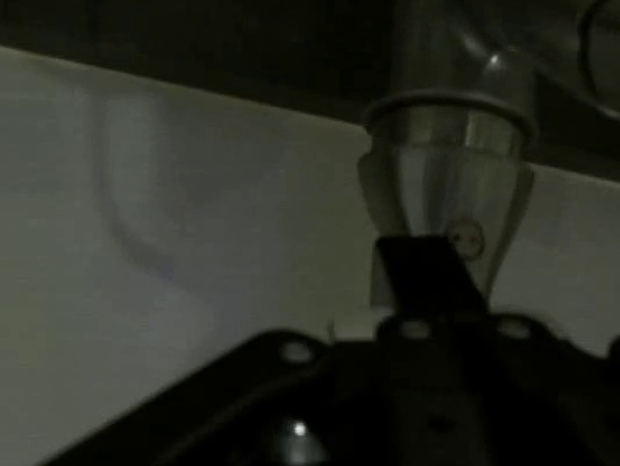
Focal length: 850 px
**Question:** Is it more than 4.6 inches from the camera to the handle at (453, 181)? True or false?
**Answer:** True

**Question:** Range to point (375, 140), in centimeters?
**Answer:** Close to 25 centimeters.

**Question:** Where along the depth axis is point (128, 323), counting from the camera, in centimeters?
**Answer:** Close to 35 centimeters.

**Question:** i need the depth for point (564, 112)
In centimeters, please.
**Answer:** 33 centimeters, roughly.

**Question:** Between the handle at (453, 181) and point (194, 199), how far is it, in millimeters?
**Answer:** Straight line: 146 millimeters.

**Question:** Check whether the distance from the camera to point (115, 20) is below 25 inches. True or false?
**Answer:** True

